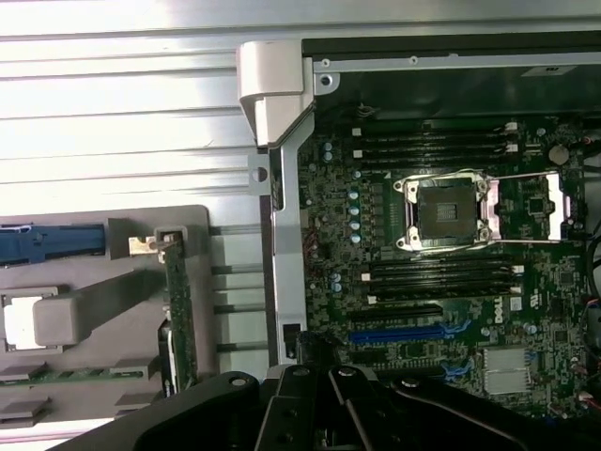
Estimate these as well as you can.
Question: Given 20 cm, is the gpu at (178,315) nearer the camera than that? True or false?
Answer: False.

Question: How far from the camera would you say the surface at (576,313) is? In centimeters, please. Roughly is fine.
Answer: 37 cm.

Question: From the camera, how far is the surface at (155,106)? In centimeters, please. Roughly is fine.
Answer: 37 cm.

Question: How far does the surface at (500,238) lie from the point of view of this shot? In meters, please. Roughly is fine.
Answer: 0.35 m.

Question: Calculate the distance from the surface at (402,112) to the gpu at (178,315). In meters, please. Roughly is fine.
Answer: 0.26 m.

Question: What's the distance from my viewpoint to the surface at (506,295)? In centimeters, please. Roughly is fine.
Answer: 36 cm.

